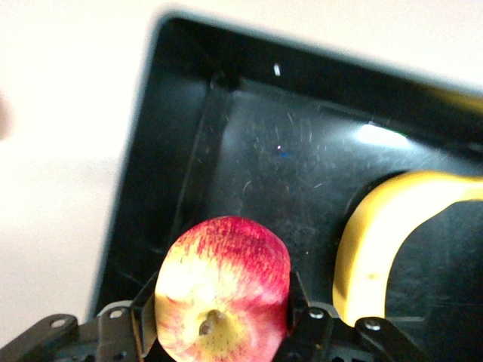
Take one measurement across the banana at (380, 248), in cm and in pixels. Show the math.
Actual size ≈ 13.5 cm
Edges: (333, 305), (445, 172)
Apparent size = √((445 - 333)² + (305 - 172)²) = 174 px
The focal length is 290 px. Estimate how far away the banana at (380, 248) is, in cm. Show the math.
Distance = focal length · actual size / apparent size = 290 · 13.5 / 174 = 22.5 cm
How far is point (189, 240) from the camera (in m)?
0.133
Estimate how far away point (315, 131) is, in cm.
24.7
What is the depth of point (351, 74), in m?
0.163
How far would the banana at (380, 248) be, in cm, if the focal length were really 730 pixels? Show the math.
Distance = focal length · actual size / apparent size = 730 · 13.5 / 174 = 56.6 cm
